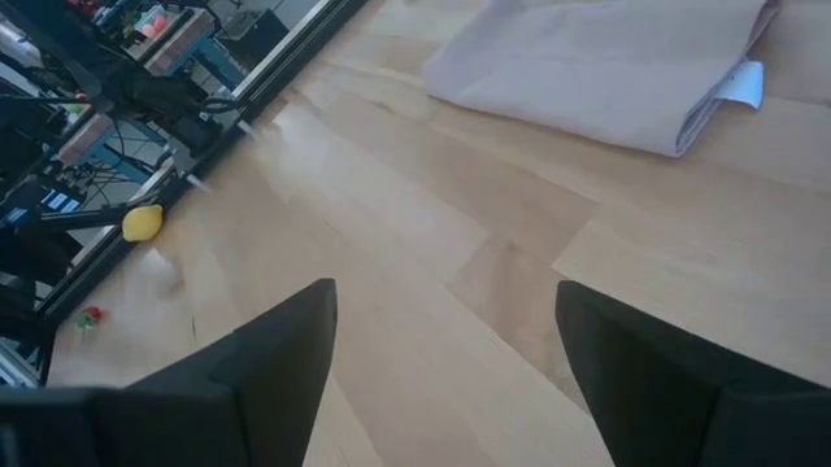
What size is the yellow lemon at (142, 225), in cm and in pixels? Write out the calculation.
Physical size ≈ 4.7 cm
Endpoints: (142, 206), (142, 240)
Size in pixels = 240 − 206 = 34 px
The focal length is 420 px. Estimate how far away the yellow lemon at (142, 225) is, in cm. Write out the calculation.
Distance = focal length × physical size ÷ size in pixels = 420 × 4.7 ÷ 34 = 58.1 cm
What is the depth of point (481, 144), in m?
0.327
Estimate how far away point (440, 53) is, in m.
0.377
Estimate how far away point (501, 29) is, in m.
0.377
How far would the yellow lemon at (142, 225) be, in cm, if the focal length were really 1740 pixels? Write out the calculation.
Distance = focal length × physical size ÷ size in pixels = 1740 × 4.7 ÷ 34 = 240.5 cm
